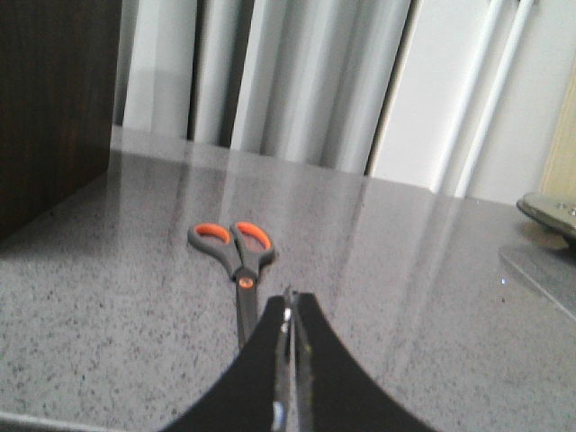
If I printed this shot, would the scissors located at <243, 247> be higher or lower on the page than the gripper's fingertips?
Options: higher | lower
higher
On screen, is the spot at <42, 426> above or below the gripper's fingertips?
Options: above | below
below
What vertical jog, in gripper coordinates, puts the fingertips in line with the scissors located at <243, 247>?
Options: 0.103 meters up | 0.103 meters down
0.103 meters down
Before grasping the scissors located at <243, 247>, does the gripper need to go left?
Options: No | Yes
Yes
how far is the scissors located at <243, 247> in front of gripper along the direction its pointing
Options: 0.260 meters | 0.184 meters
0.260 meters
